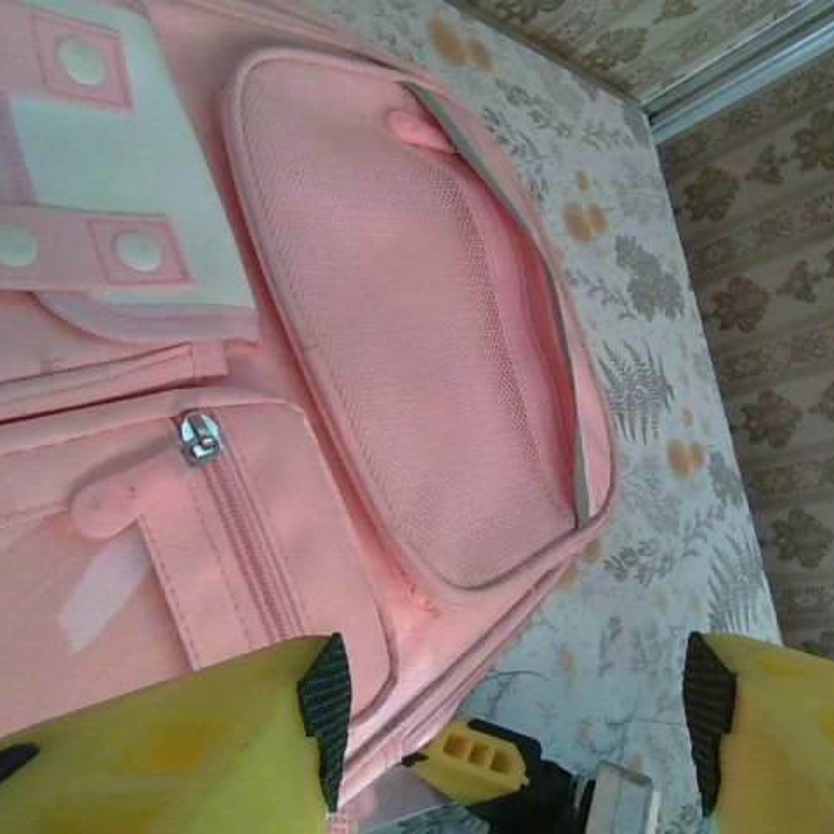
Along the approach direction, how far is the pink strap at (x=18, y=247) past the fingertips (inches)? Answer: ~4.0 in
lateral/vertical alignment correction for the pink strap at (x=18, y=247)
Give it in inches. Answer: 4.9 in left, 1.4 in up
